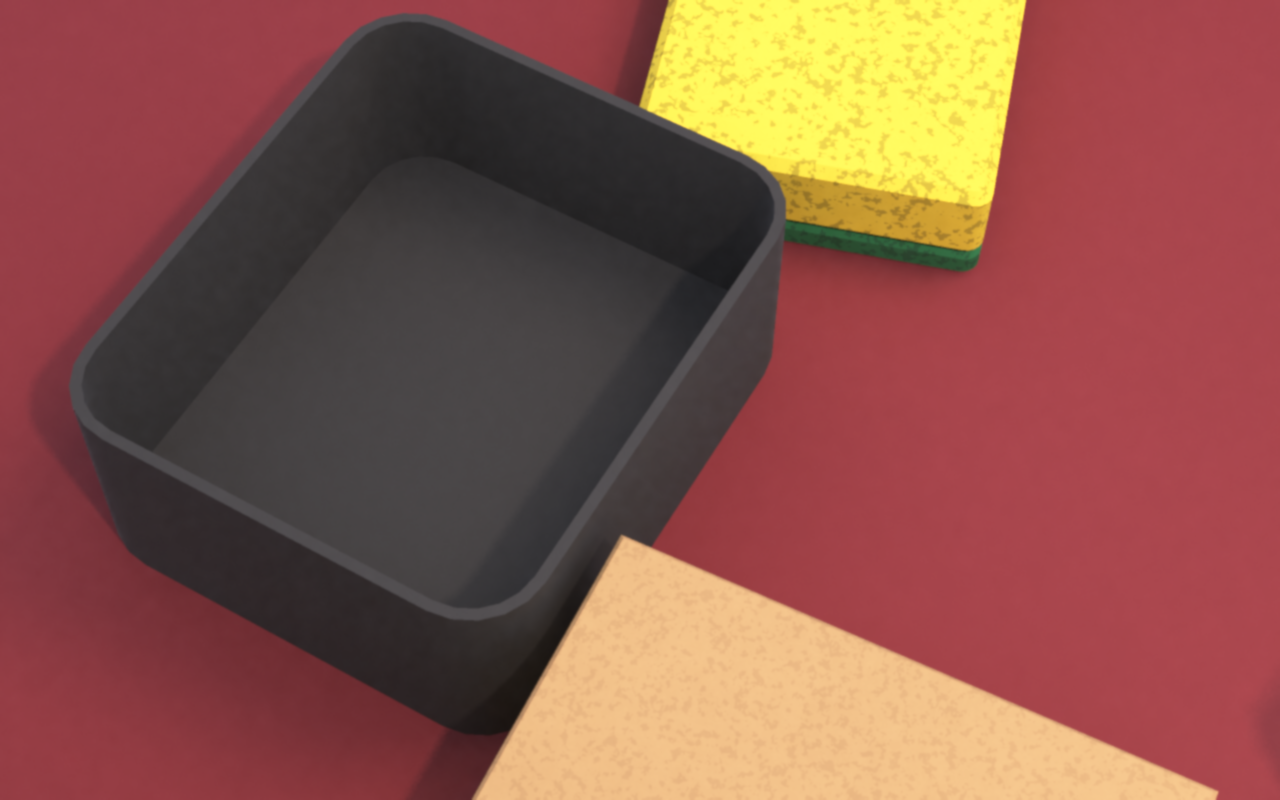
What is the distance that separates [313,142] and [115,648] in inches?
3.95

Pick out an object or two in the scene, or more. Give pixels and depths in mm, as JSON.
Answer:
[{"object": "tray", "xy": [434, 362], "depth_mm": 446}]

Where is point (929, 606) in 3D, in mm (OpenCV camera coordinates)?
(52, 37, 422)

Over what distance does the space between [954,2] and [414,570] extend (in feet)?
0.519

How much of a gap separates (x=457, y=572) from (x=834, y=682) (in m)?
0.083

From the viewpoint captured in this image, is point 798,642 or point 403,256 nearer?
point 798,642

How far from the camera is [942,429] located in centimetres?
44.3

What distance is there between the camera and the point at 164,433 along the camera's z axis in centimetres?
43.6

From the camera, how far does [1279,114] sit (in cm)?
48.5

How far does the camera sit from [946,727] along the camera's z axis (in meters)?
0.367

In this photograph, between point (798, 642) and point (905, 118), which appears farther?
point (905, 118)

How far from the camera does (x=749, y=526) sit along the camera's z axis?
431 millimetres

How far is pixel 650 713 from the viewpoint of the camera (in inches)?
14.47

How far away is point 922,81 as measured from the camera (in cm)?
45.8

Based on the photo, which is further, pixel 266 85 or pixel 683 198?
pixel 266 85

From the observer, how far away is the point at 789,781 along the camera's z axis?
362 millimetres

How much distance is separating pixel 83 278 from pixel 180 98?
0.158ft

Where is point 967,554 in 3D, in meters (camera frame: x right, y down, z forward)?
(0.060, 0.028, 0.428)
